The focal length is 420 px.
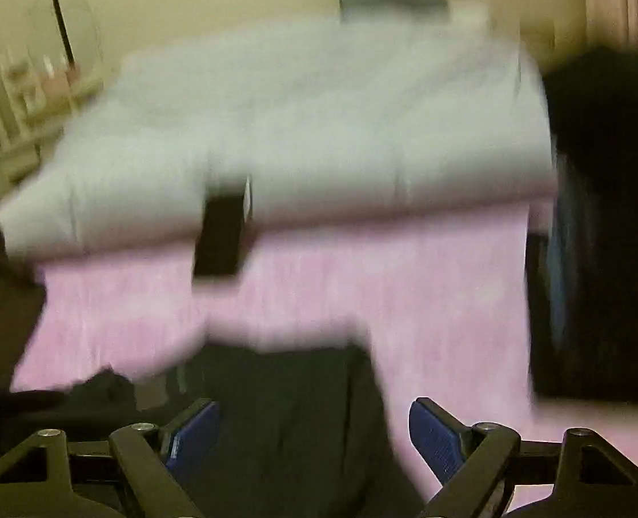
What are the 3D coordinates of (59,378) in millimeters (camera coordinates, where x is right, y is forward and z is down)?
(-374, 521, 164)

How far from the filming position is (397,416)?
16.29 inches

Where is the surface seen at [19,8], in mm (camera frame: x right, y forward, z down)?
(-1522, 1543, -1371)

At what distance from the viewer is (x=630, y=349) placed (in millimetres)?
299

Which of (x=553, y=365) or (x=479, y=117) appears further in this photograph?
(x=479, y=117)

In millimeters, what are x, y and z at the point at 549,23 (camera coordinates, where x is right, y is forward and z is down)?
(1070, 1570, -1123)

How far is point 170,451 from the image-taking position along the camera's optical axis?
89mm

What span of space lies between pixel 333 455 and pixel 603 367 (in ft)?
0.890

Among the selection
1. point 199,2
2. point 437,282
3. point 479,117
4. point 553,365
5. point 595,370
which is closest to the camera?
point 595,370

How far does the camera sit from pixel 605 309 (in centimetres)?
32.2

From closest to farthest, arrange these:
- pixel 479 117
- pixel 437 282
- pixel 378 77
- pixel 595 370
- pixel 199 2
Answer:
pixel 595 370 → pixel 437 282 → pixel 479 117 → pixel 378 77 → pixel 199 2

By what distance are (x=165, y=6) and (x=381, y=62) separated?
113.4 centimetres

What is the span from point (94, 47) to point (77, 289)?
5.432 feet

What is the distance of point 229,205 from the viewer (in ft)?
2.206

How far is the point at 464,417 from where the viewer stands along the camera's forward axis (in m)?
0.397

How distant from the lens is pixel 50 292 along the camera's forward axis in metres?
0.713

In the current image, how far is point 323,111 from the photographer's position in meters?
0.911

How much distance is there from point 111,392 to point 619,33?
2.260m

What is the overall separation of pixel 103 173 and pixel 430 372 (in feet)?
2.227

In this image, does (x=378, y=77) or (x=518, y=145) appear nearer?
(x=518, y=145)

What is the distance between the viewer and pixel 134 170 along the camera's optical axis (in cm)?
73.3

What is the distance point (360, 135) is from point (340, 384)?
479 millimetres

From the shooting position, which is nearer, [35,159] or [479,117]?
[479,117]
